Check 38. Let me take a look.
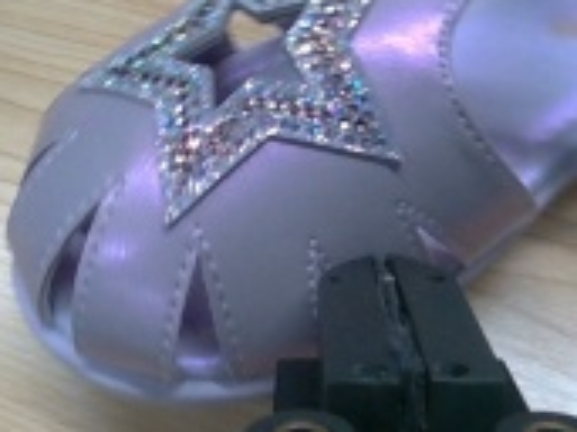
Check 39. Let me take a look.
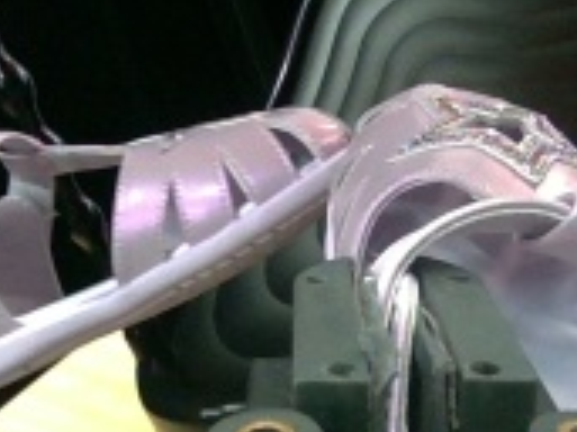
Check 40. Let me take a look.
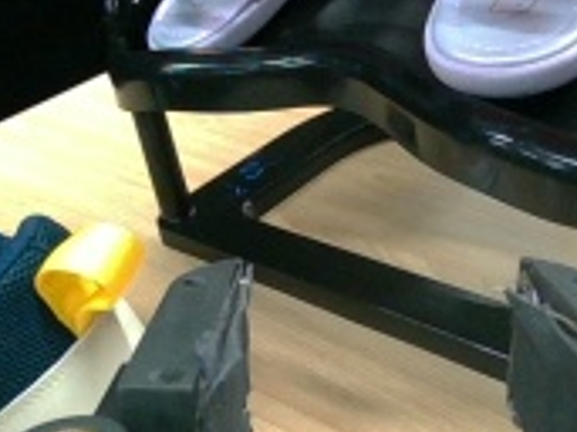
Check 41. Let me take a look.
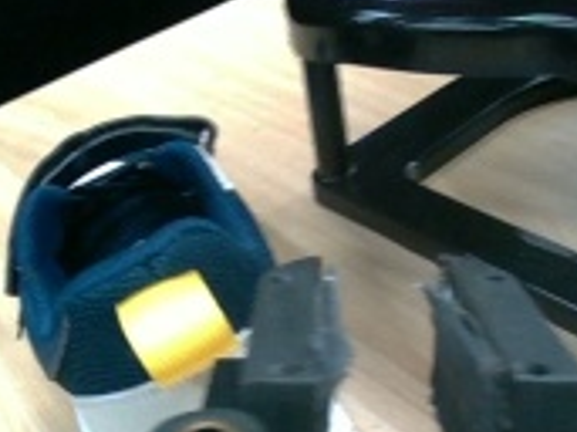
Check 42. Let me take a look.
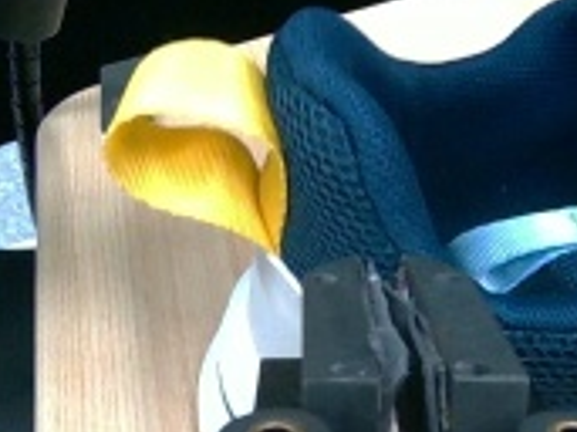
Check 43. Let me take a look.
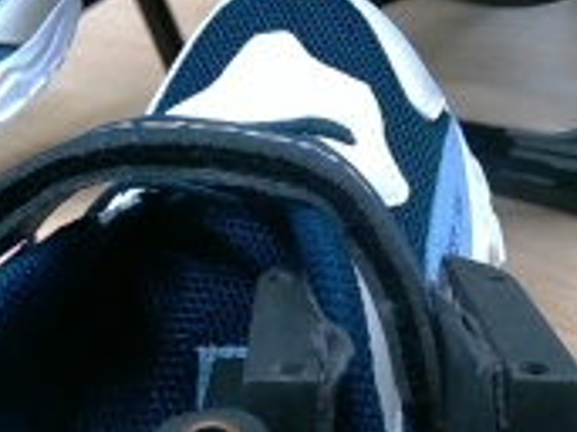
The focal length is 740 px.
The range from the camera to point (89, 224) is 0.13m.
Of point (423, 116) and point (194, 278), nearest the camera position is point (194, 278).
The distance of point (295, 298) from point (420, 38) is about 0.34m.
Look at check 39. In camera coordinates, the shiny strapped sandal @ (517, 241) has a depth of 0.12m.
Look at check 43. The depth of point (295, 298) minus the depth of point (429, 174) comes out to -0.05m.
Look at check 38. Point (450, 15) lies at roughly 0.12m from the camera.
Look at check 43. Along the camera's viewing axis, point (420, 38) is 0.41m out.
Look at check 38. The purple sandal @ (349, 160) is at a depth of 0.11m.
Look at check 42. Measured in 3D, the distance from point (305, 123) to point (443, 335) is 0.05m.
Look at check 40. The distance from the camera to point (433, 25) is 0.23m.
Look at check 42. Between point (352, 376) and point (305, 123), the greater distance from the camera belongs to point (305, 123).
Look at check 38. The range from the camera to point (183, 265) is 0.11m.
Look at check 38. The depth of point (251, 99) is 0.12m.
